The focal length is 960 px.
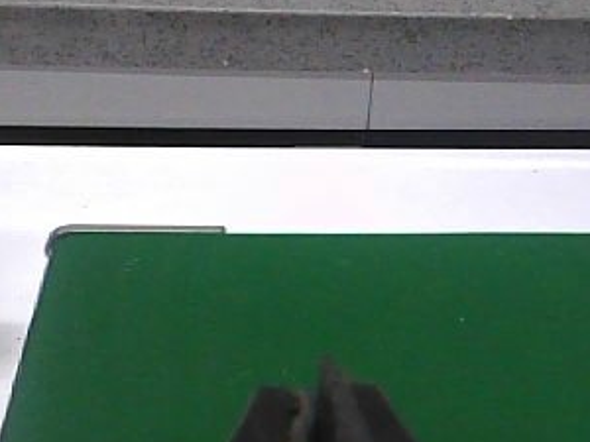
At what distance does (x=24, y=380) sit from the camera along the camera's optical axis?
36.7 cm

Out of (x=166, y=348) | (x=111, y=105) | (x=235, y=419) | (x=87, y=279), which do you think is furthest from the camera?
(x=111, y=105)

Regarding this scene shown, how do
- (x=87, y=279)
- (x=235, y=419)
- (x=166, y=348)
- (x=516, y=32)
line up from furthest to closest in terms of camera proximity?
(x=516, y=32)
(x=87, y=279)
(x=166, y=348)
(x=235, y=419)

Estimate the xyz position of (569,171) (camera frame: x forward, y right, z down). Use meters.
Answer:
(0.598, 0.171, -0.031)

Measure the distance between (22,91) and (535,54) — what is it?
309 mm

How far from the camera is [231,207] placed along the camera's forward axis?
0.56 metres

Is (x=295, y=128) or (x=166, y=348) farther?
(x=295, y=128)

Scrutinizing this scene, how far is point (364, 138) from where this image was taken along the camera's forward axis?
619 millimetres

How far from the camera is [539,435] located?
0.35 metres

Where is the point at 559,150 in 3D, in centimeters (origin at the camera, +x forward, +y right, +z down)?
(61.7, 17.0, -4.5)

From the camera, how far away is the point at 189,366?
1.229 ft

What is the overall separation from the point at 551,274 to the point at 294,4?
228 mm

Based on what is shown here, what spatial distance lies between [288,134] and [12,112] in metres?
0.17

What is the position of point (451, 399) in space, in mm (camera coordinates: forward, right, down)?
(365, 59, 68)

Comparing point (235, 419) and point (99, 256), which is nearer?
point (235, 419)

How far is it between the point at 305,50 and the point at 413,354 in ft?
0.81

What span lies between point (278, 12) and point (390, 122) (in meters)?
0.11

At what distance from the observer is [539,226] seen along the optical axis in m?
0.56

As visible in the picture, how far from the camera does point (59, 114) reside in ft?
1.98

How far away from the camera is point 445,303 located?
15.96 inches

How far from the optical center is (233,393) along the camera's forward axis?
36.5 cm

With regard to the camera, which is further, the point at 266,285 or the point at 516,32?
the point at 516,32

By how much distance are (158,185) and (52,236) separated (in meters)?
0.15
